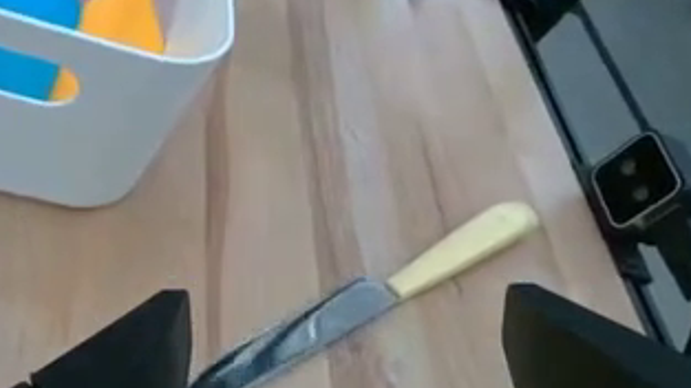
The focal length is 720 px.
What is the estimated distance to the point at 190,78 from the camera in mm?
201

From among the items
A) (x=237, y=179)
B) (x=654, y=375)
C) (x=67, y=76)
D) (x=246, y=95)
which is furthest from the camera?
(x=246, y=95)

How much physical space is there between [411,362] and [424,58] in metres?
0.21

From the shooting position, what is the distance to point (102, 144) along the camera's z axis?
217mm

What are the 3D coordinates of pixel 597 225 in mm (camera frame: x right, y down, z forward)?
(137, 17, 408)

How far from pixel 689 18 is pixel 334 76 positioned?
3.34 metres

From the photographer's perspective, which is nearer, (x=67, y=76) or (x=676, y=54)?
(x=67, y=76)

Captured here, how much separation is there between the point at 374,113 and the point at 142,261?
0.539 ft

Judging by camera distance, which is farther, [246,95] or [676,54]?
[676,54]

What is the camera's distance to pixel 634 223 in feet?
1.29

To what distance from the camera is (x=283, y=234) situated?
0.29m

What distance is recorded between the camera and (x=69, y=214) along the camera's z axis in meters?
0.24

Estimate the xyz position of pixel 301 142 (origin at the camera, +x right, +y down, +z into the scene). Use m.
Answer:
(-0.021, -0.024, 0.327)

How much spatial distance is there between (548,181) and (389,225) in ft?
0.43

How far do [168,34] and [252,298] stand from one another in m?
0.11

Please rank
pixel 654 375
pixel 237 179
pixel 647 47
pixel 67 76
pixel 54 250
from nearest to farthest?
1. pixel 654 375
2. pixel 67 76
3. pixel 54 250
4. pixel 237 179
5. pixel 647 47

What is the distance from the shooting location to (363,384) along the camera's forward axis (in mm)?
260

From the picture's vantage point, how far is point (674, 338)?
377mm

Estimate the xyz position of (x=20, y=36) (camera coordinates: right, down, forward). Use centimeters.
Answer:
(-8.3, -4.0, 17.5)

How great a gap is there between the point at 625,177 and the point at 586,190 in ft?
0.08

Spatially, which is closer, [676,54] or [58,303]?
[58,303]

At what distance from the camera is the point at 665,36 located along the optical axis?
298.6 centimetres

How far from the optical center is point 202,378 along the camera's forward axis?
9.04 inches
